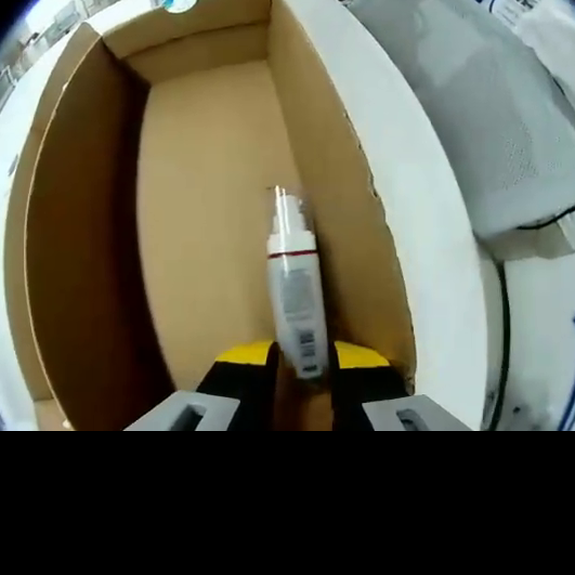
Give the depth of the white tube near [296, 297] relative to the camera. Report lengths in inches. 4.1
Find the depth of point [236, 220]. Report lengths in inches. 5.8
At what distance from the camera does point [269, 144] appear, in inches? 6.4
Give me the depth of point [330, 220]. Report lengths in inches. 4.6
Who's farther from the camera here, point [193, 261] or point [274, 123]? point [274, 123]
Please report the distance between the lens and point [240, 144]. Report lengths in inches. 6.4
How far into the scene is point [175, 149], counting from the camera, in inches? 6.3
